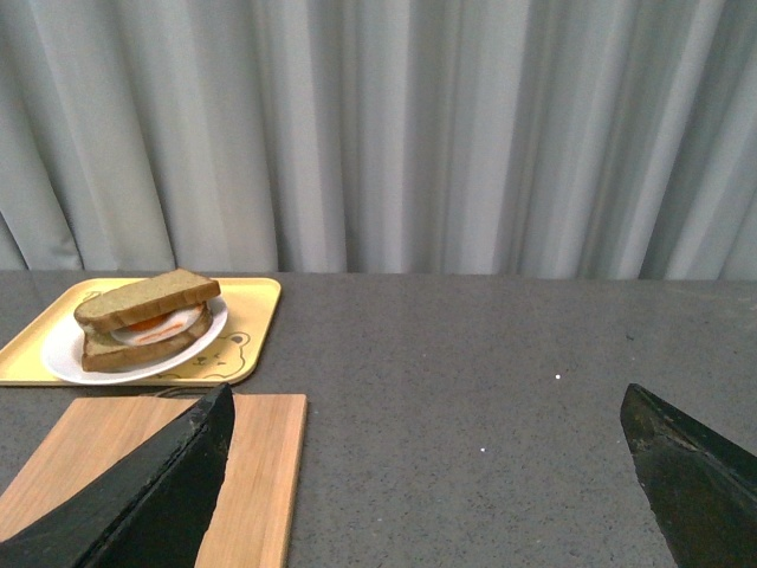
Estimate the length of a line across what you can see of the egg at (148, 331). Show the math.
Real size ≈ 8.8 cm
Edge pixels: (118, 341), (199, 315)
Apparent size = √((199 − 118)² + (341 − 315)²) = 85 px
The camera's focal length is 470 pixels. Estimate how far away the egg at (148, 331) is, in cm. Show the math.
Distance from the camera = focal length × real size ÷ apparent size = 470 × 8.8 ÷ 85 = 48.7 cm
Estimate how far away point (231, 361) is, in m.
0.56
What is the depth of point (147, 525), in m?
0.07
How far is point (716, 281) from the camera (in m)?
0.71
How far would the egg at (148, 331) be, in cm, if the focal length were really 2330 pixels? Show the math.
Distance from the camera = focal length × real size ÷ apparent size = 2330 × 8.8 ÷ 85 = 241.2 cm
